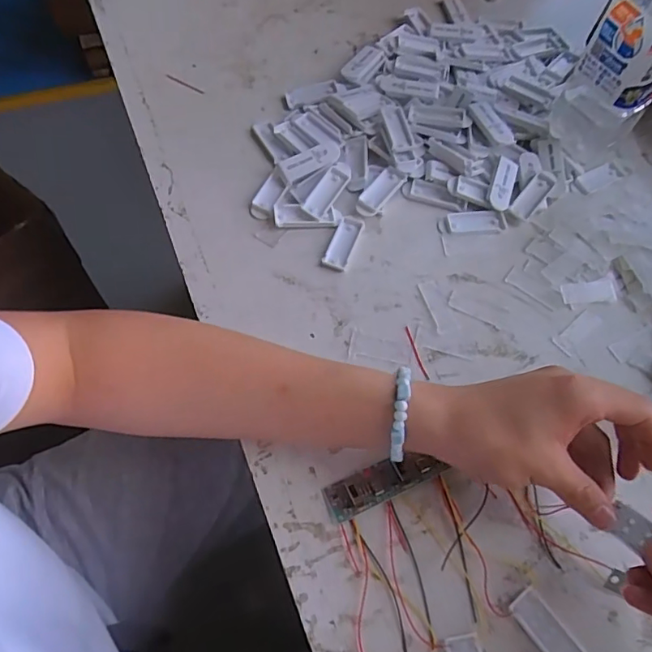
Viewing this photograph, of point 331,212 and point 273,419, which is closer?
point 273,419

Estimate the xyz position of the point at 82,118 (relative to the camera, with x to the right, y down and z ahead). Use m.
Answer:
(-0.792, -0.673, 1.705)

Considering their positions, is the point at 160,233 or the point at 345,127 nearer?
the point at 345,127

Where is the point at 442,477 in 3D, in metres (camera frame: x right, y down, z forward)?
(0.081, 0.105, 0.364)

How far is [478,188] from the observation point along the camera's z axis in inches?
18.35

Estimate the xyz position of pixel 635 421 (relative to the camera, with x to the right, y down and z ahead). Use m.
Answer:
(0.174, 0.053, 0.295)

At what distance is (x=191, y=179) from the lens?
47.4cm

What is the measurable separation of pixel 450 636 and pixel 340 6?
0.610 meters

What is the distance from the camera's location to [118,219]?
194.1 cm

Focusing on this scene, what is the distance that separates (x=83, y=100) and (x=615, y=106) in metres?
1.684

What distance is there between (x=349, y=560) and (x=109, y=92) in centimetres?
174.6

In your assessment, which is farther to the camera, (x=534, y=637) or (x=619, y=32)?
(x=619, y=32)

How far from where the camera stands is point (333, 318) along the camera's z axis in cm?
41.5

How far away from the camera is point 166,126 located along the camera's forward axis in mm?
503

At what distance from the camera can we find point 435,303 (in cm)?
42.5

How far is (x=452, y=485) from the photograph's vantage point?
362 millimetres

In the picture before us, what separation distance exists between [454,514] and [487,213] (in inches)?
10.15

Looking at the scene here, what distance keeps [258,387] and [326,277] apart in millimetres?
149

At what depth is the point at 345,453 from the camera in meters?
0.368

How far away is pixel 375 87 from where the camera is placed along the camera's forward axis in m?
0.518

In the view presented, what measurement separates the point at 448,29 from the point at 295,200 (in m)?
0.269

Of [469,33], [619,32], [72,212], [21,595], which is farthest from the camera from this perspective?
[72,212]

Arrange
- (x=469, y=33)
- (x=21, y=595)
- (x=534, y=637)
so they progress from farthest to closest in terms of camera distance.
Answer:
(x=469, y=33) → (x=534, y=637) → (x=21, y=595)
